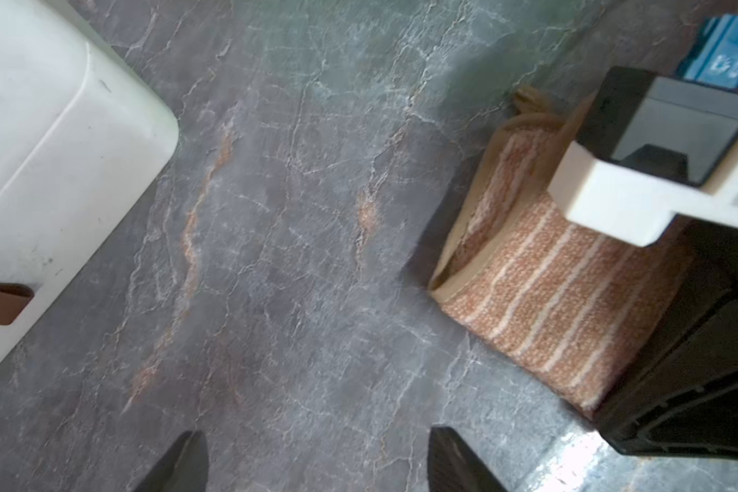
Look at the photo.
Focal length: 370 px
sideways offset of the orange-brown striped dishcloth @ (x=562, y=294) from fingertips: right by 12 cm
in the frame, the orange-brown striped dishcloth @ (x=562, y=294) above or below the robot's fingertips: above
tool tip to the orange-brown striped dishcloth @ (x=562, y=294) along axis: 8 cm
